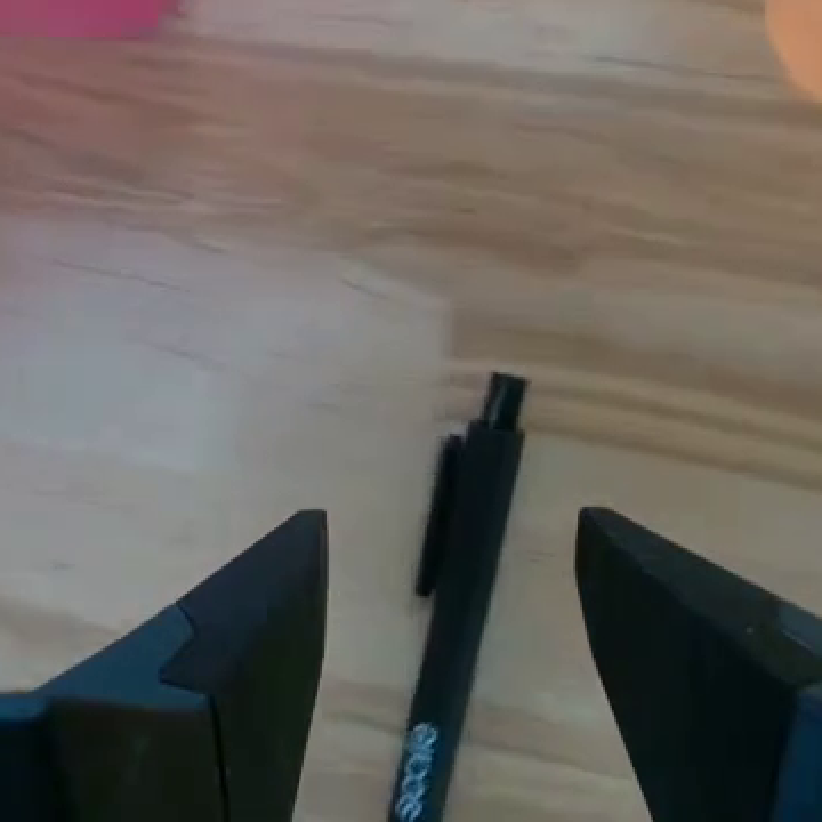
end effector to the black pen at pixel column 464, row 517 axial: 22mm
